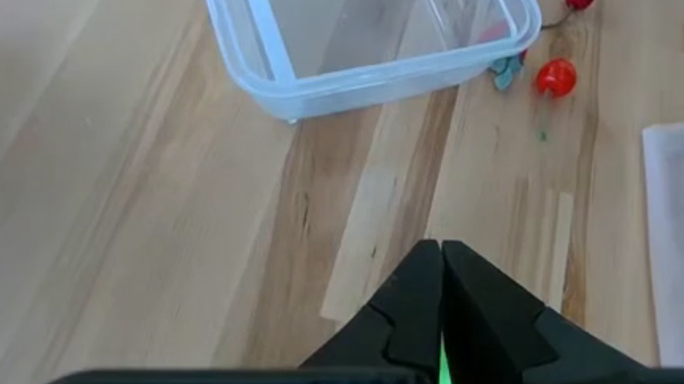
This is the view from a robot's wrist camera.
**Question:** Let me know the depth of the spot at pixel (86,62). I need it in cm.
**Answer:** Estimated at 29.7 centimeters.

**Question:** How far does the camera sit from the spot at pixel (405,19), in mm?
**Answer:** I'd estimate 333 millimeters.

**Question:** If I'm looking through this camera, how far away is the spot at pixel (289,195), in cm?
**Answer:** Depth: 28.5 centimeters.

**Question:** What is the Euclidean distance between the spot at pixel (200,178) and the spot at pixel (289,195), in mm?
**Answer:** ~47 millimeters

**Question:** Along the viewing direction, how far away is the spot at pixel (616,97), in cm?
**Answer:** Looks like 33.4 centimeters.

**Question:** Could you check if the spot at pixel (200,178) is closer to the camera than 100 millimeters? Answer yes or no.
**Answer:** no

